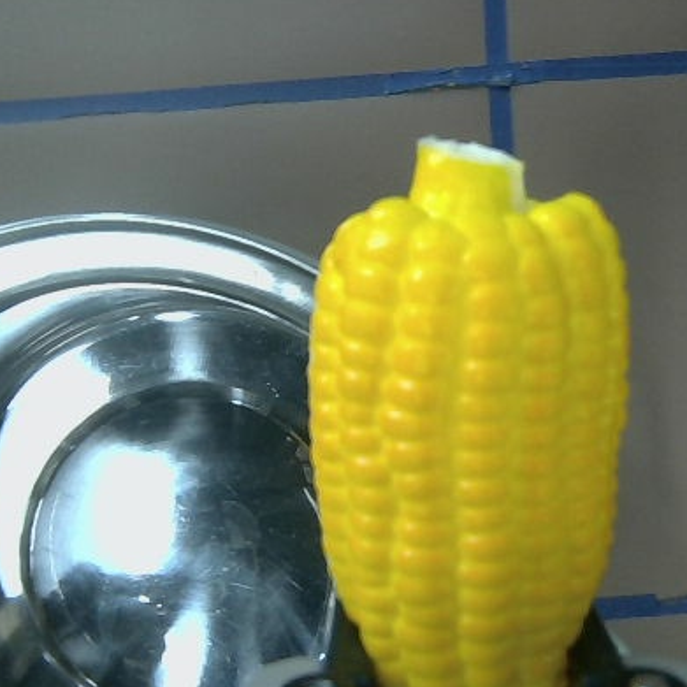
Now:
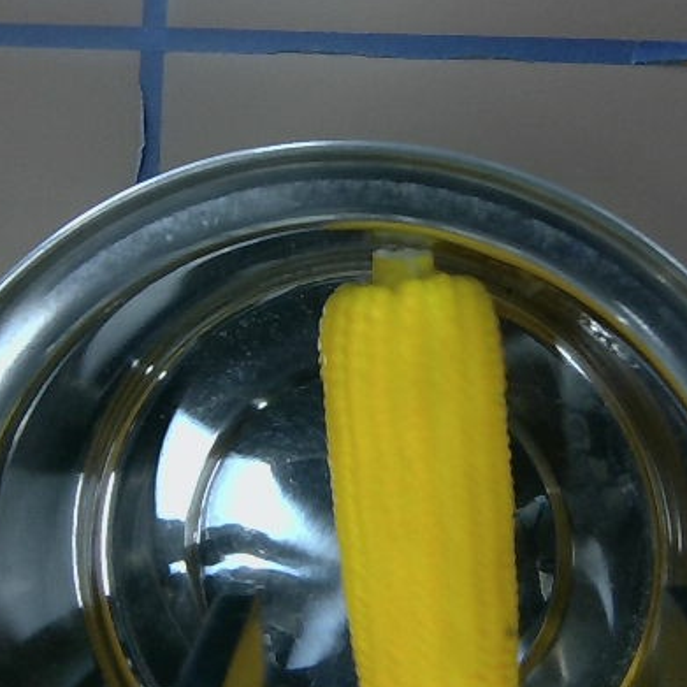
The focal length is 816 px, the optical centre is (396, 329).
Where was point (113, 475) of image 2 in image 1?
out of view
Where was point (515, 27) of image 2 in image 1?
[278, 72]
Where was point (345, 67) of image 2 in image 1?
[129, 124]
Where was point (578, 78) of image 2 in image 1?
[340, 112]
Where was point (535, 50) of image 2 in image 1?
[298, 91]
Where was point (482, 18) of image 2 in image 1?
[247, 67]
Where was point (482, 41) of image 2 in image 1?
[250, 88]
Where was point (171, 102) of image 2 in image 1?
out of view
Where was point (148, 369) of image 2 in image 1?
out of view
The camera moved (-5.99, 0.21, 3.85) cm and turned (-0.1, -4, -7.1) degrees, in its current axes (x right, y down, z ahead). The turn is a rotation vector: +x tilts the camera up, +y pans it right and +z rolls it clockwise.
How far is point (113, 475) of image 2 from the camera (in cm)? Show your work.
Same point in image 1: out of view, so can't triangulate
Depth by eye ≈ 26.6 cm
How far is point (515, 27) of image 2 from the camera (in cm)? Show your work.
Same point in image 1: (278, 72)
Lens distortion: small
Corrected for the turn = (278, 72) rotated by (0.1, 4, 7.1) degrees = (368, 63)
Parallax in x = 368 − 515 = -147 px
Pixels from centre = 368 − 396 = -28 px
Depth = (focal length × move right − pixels from centre × move ahead) ÷ parallax = (816 × (-5.99) − (-28) × 3.85) ÷ (-147) = (-4887.84 − (-107.8)) ÷ (-147) = -4780.04 ÷ (-147) = 32.5 cm
